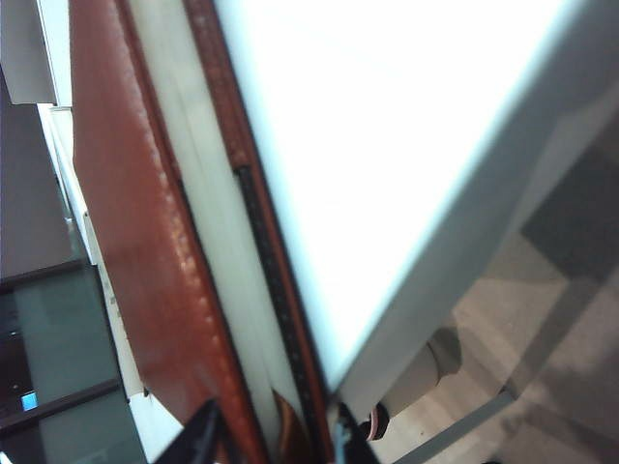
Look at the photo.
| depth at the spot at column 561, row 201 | 31.9 inches |
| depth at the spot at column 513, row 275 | 37.0 inches |
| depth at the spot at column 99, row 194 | 7.3 inches |
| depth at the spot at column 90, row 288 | 135.5 inches |
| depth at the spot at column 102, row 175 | 6.4 inches |
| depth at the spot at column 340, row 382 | 3.6 inches |
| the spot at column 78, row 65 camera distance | 5.5 inches |
